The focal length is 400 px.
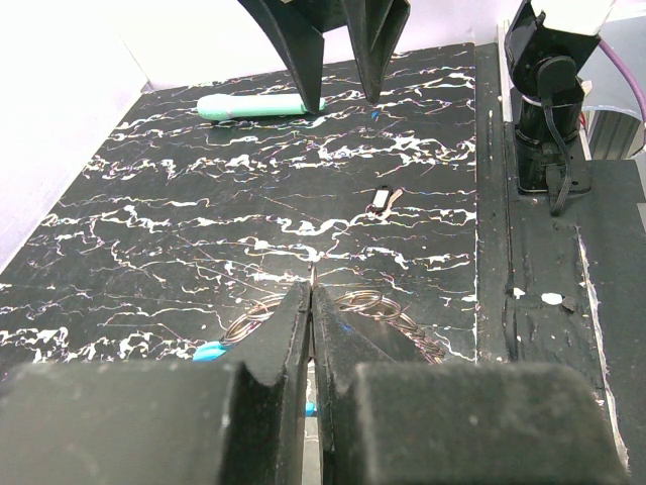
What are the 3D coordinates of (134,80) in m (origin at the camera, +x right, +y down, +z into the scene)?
(-0.410, -0.375, 0.888)

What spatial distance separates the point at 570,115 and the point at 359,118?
284 millimetres

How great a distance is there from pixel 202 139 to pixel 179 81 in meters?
0.297

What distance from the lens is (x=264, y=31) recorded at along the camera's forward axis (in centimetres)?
32.9

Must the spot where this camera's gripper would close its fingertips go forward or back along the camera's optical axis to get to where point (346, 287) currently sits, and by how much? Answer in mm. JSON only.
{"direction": "forward", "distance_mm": 282}

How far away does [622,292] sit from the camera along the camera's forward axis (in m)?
0.347

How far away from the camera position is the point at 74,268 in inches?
22.85

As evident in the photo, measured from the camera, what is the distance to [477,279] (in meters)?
0.396

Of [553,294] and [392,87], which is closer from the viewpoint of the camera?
[553,294]

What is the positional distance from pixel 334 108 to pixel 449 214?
295mm

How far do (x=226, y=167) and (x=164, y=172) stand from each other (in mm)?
124

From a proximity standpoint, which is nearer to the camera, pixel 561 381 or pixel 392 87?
pixel 561 381

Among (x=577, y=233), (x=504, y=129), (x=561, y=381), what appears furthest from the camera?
(x=504, y=129)

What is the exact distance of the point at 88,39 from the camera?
0.775 m

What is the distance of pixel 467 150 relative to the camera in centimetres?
50.5

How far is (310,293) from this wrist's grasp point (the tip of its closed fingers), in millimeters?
17

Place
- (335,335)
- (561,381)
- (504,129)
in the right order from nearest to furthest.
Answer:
(561,381) → (335,335) → (504,129)

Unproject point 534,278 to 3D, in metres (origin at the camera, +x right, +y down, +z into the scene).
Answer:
(0.214, 0.032, 0.383)

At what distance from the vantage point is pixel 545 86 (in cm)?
38.8

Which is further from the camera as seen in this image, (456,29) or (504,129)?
(456,29)

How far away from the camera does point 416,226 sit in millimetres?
454

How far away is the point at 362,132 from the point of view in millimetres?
585

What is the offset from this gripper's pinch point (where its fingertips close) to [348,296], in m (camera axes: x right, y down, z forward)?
(0.037, 0.035, 0.267)

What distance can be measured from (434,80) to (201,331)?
1.659ft

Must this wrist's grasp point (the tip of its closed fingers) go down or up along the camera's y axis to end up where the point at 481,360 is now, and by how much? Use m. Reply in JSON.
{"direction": "down", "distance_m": 0.084}

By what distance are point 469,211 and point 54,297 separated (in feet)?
1.861

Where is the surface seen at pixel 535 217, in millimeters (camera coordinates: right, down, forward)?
(236, -30, 422)
